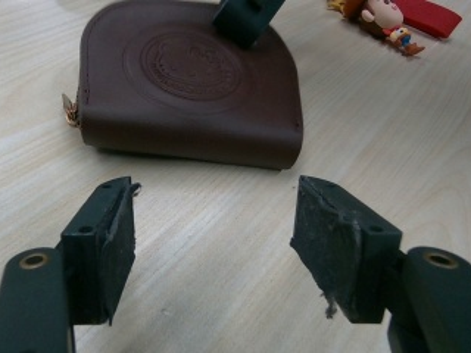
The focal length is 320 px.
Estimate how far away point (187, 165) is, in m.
0.15
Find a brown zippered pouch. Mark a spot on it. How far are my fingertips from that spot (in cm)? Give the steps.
Where the fingertips would meet: pixel (217, 197), depth ≈ 11.4 cm
Brown zippered pouch: pixel (186, 97), depth ≈ 14.6 cm
Ahead = object depth - fingertip depth = 14.6 - 11.4 = 3.2 cm
Right of the fingertips ≈ -1.1 cm
Down from the fingertips ≈ -4.3 cm
Distance = √(ahead² + right² + down²) = √(3.2² + (-1.1)² + (-4.3)²) = 5.5 cm
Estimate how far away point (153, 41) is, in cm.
16.0
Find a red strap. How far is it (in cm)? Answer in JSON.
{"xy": [436, 19], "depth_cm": 27.4}
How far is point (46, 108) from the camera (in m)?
0.16
